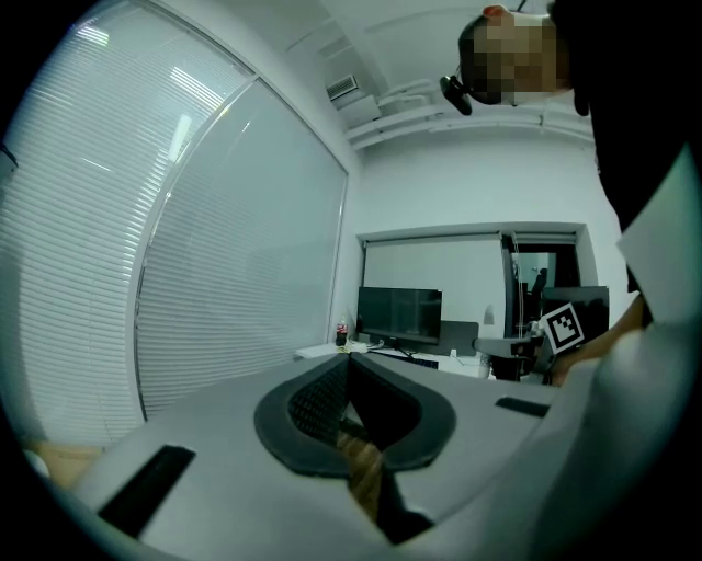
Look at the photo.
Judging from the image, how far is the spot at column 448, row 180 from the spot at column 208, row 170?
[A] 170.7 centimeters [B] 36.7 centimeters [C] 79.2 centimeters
A
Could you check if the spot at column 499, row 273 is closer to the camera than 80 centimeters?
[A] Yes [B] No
B
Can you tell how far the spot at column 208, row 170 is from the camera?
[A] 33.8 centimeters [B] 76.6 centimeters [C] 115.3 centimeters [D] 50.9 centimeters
D
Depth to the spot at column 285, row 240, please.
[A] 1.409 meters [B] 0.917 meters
B
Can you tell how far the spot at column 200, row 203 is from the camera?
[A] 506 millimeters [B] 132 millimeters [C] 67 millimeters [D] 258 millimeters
A
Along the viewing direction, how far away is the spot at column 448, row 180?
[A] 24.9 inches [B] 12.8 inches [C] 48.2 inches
C
